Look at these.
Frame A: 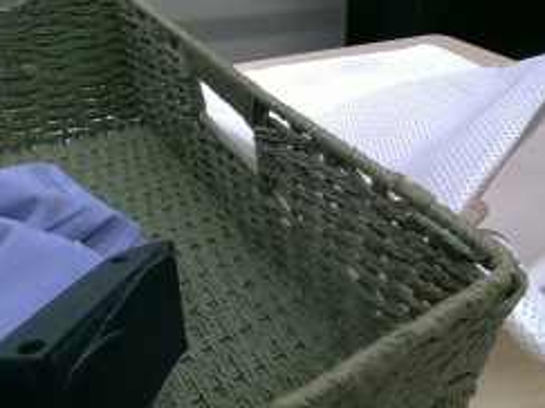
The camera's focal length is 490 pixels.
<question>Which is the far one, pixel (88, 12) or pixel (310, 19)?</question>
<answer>pixel (310, 19)</answer>
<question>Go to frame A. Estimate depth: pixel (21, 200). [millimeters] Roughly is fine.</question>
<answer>212 millimetres</answer>
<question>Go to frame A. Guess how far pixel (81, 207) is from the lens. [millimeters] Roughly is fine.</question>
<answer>229 millimetres</answer>
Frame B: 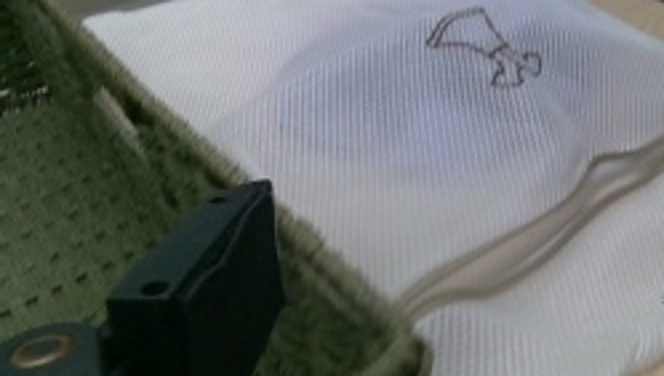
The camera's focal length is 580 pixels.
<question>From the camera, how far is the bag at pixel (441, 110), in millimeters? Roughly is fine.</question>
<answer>372 millimetres</answer>
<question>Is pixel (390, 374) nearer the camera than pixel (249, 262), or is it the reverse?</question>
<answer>pixel (249, 262)</answer>
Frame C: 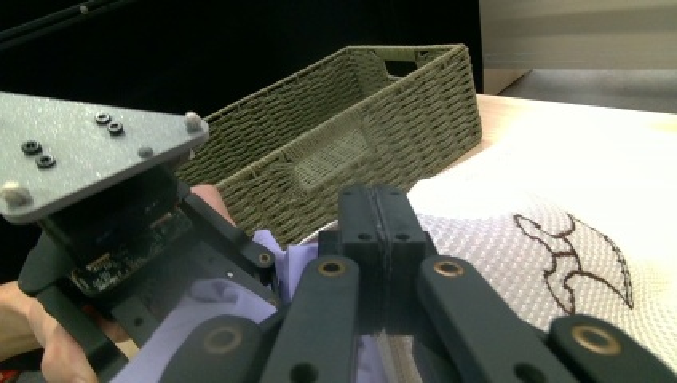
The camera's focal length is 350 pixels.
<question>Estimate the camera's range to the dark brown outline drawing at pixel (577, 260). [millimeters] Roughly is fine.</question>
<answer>245 millimetres</answer>
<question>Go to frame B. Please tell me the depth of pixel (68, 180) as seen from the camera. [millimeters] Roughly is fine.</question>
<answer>359 millimetres</answer>
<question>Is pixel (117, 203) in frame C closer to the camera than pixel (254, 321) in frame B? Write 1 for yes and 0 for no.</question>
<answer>0</answer>
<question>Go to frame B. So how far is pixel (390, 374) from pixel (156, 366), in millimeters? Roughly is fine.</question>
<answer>64 millimetres</answer>
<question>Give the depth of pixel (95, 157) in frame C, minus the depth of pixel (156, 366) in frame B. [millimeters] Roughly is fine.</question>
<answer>35 millimetres</answer>
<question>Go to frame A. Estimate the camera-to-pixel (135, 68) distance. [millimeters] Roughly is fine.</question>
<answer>417 millimetres</answer>
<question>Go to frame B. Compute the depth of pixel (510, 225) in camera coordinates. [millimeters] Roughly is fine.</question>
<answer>291 millimetres</answer>
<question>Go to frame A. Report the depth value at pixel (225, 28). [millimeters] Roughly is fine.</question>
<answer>1649 millimetres</answer>
